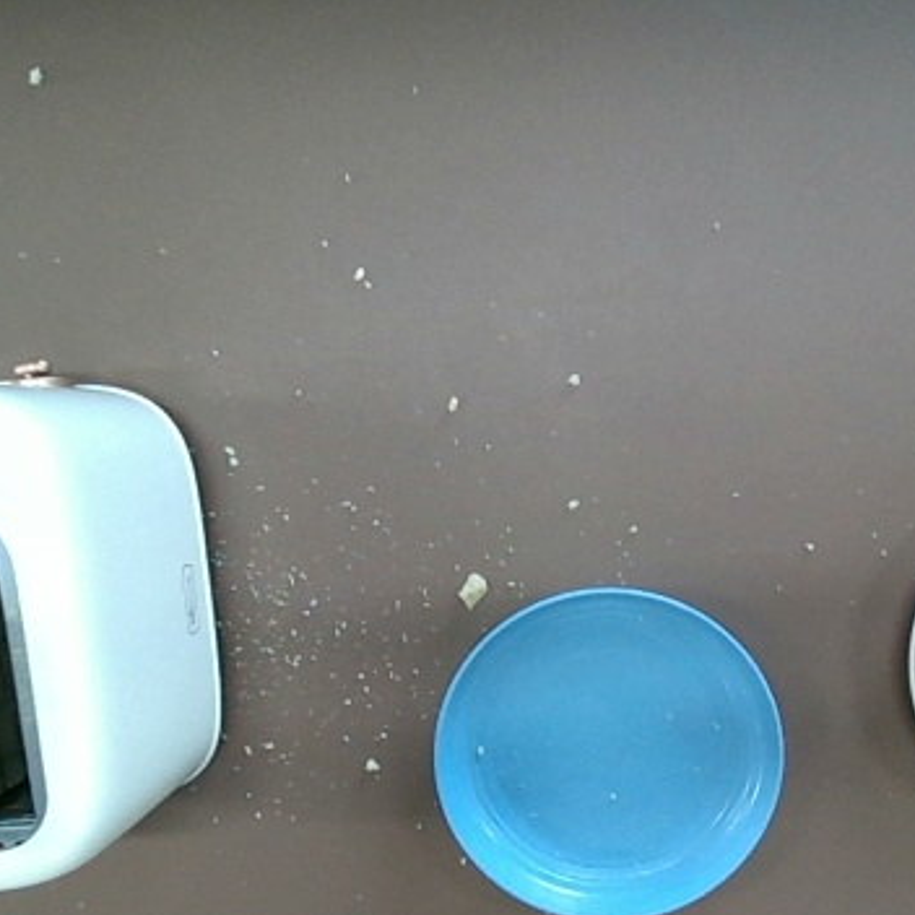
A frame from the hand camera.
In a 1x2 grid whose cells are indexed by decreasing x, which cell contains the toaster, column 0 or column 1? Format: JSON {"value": "column 1"}
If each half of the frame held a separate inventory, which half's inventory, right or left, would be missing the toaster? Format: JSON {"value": "right"}
